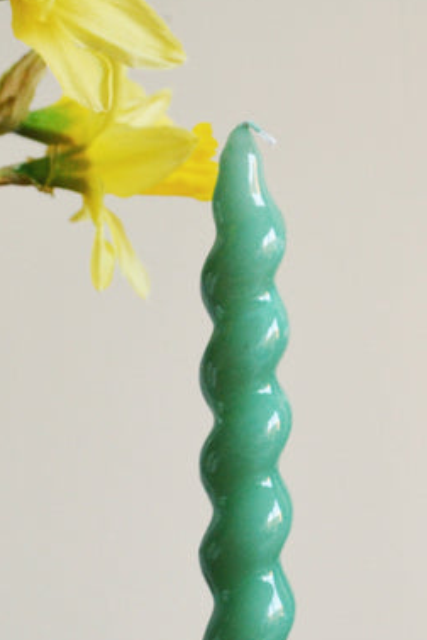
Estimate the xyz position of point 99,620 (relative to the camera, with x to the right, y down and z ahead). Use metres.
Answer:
(-0.08, 0.22, 1.07)

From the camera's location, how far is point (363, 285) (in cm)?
108

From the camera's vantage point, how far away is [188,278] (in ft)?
3.53

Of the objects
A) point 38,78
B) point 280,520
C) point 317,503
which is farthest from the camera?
point 317,503

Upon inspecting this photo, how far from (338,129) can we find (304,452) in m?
0.24

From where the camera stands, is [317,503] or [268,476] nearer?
[268,476]

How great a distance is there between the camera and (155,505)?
107 centimetres

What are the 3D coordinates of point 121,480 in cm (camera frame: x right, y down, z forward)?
(-7, 12, 107)

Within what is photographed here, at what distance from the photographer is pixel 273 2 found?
109cm

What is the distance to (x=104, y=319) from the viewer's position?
3.56 ft

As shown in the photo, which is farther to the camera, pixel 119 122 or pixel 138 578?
pixel 138 578

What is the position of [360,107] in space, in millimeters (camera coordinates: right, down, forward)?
(106, -154, 1081)

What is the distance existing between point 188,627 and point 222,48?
0.42 metres

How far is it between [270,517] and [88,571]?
0.60 m

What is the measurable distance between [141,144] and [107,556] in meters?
0.55

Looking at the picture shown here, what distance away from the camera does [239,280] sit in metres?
0.50

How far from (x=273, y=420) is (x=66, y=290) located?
604 millimetres

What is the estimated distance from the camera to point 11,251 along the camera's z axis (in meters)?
1.08

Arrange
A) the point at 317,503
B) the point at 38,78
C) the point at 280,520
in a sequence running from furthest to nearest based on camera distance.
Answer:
the point at 317,503
the point at 38,78
the point at 280,520

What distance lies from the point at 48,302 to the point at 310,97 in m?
0.24

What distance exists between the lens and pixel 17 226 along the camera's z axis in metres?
1.08

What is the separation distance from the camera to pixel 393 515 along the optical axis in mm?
1065

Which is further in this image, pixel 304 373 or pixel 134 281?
pixel 304 373
